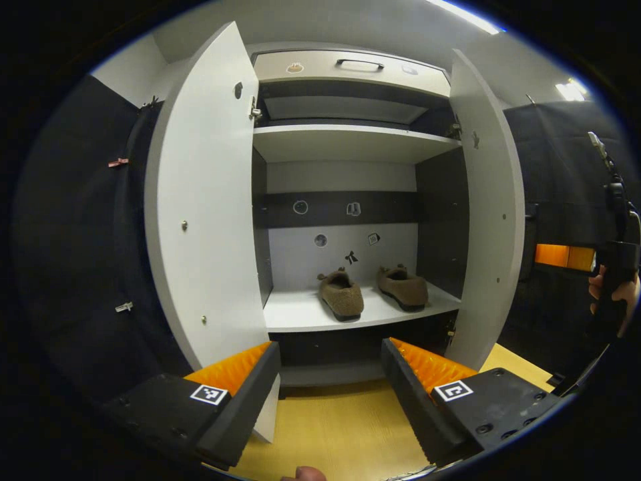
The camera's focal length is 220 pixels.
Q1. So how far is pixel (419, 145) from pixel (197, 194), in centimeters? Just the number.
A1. 51.3

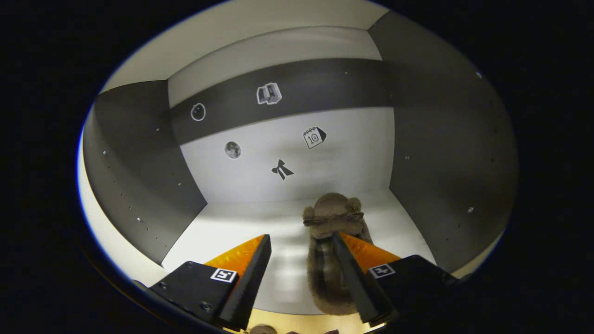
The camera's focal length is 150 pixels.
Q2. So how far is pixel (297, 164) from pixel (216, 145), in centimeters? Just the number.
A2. 18.6

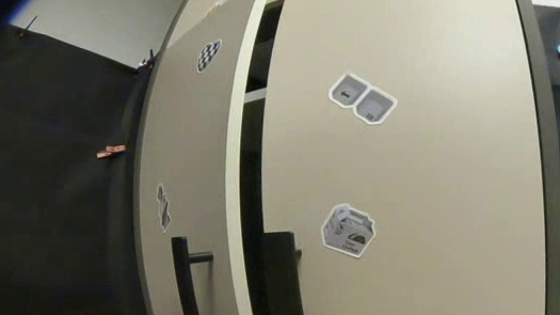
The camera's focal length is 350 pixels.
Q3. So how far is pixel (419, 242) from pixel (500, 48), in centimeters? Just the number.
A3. 22.2

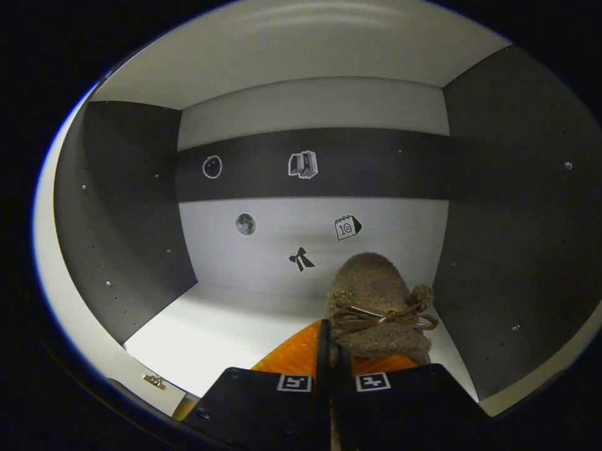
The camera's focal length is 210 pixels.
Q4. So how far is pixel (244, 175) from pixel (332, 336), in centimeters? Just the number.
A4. 30.0

